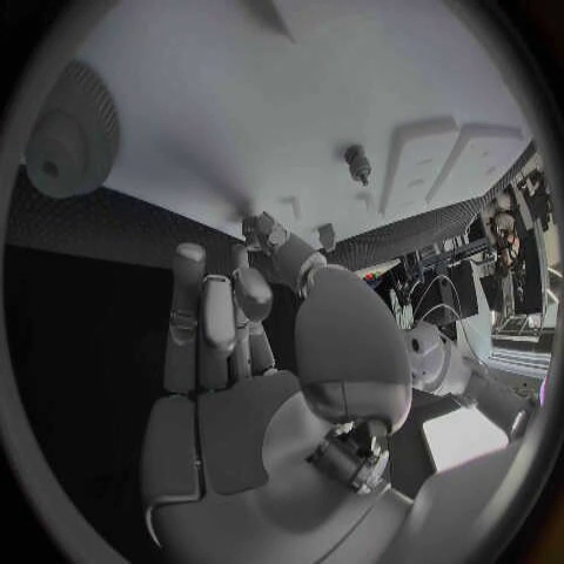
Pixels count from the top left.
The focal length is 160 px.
1. What's the straight distance from point 333,207 over to point 159,226 in inches? Leave out the unit.
6.7
2. What's the straight distance from point 357,223 over to point 351,242 in inches? Leave out the unit.
3.4
3. What's the straight distance from point 314,168 over to point 387,140 in inches? Leave out the unit.
2.1
4. Work out how far point 314,168 is from the camera's viewpoint. Answer in inches. Leave out the unit.
3.8
5. Can you tell me whether point 351,242 or point 387,140 is closer to the camera?
point 387,140
6. how about point 174,242, is it farther than 2.6 inches from the camera
Write 1 for yes and 0 for no.
1
7. What's the camera depth reading for point 357,223 in inches? Leave out the unit.
7.6
8. Depth reading at point 333,207 in inches? Leave out the unit.
5.9
